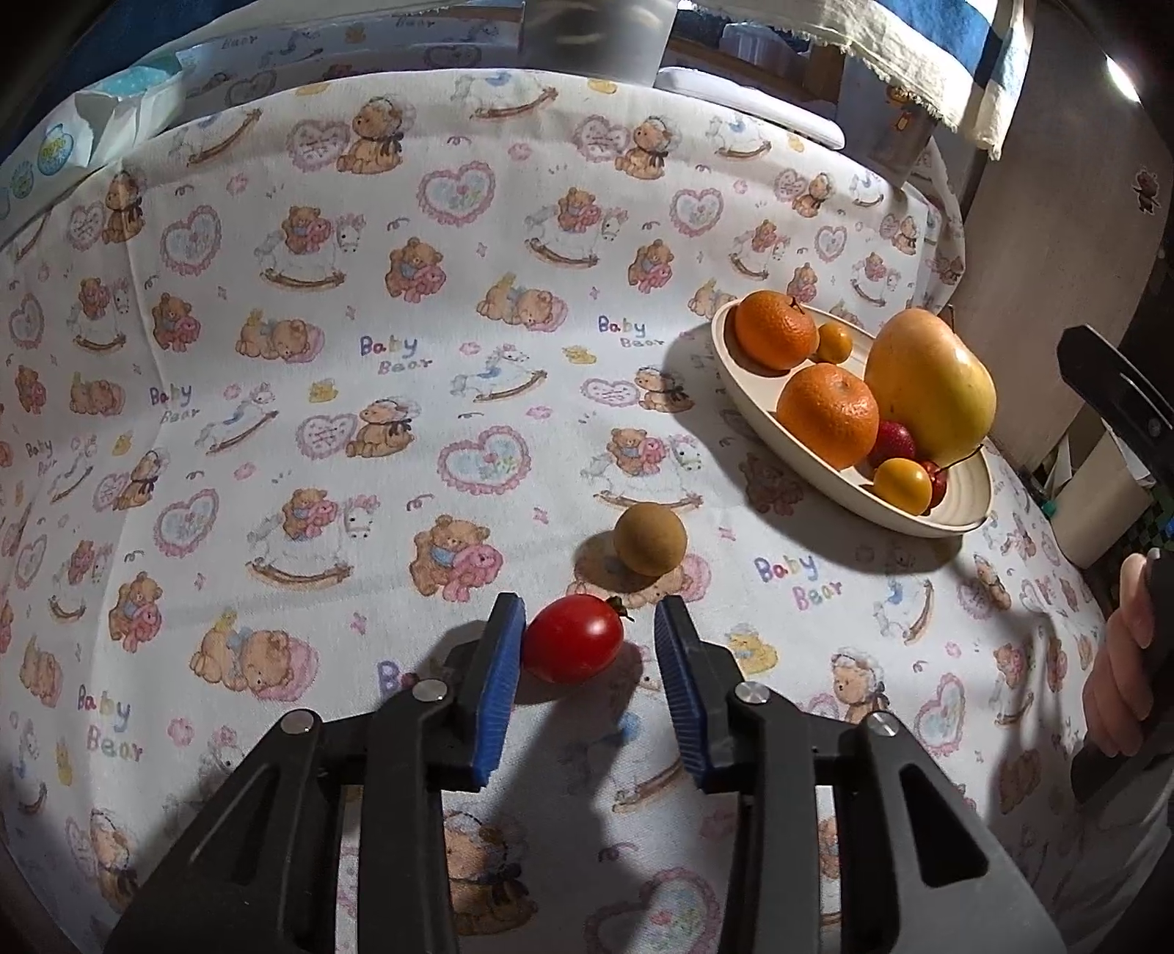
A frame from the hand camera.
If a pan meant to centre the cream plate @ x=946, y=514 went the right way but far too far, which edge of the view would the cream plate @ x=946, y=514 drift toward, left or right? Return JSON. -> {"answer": "left"}
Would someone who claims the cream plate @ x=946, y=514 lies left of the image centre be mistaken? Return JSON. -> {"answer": "yes"}
